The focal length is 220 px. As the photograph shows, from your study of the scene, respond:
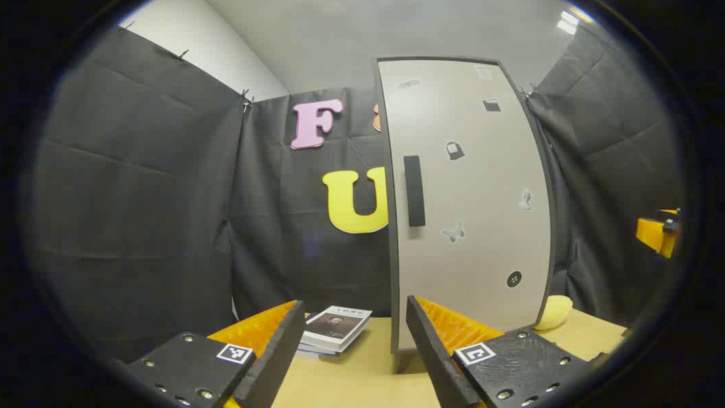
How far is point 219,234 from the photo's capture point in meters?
0.99

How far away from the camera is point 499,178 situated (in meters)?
0.44

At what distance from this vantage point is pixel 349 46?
2.09 metres

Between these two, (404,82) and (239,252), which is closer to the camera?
(404,82)

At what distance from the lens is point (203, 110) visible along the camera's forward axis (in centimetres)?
94.4

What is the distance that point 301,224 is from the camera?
107.5 cm

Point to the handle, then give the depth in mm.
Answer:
(414, 190), 446 mm

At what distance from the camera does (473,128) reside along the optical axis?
0.46 m

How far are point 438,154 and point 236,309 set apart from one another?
1343 millimetres

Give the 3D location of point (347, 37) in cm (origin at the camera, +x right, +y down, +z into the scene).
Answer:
(-15.8, -232.4, 192.1)

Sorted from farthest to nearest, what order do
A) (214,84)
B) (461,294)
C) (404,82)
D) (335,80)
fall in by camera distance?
1. (335,80)
2. (214,84)
3. (404,82)
4. (461,294)

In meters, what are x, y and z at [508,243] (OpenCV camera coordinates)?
(0.341, 0.107, 0.419)

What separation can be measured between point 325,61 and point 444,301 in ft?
10.64

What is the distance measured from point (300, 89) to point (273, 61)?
2.655 ft

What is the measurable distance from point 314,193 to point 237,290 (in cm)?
78.9

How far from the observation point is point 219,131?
1.08 metres

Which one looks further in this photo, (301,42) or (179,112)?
(301,42)

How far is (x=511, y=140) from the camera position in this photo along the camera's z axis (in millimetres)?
442
